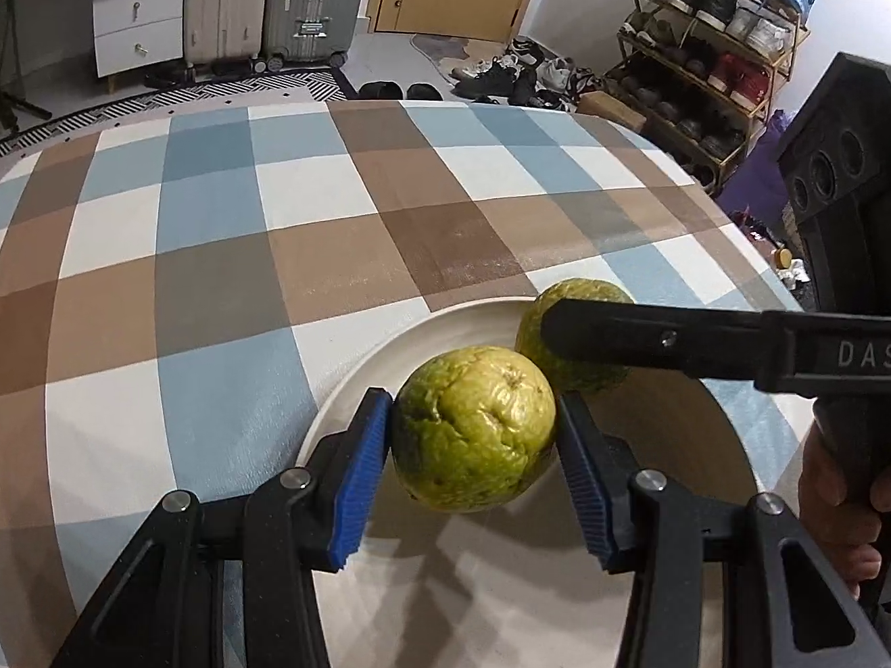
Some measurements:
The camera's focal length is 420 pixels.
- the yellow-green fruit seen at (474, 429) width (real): 4.4 centimetres
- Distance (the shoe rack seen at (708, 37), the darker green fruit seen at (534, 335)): 166.7 centimetres
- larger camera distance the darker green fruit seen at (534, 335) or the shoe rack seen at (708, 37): The shoe rack
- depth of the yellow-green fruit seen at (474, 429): 9.9 centimetres
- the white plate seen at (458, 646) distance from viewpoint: 10.3 centimetres
